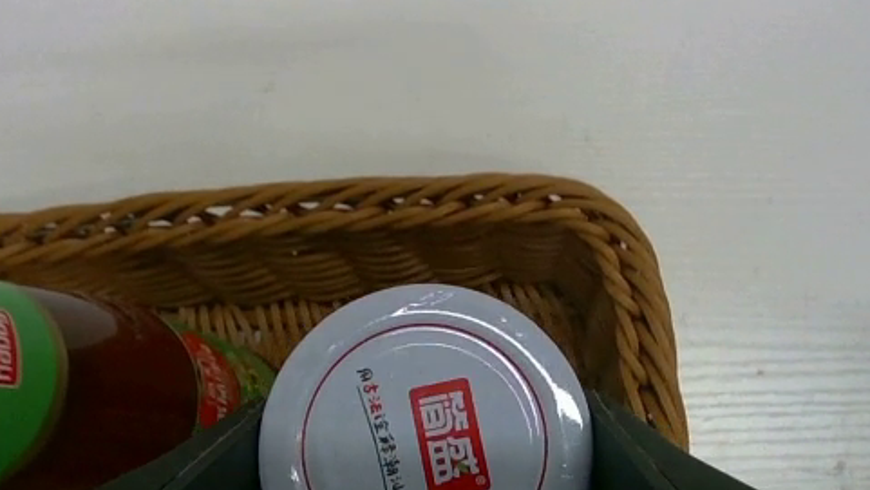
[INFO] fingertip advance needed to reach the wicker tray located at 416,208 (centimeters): 8
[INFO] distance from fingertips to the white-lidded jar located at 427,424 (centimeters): 2
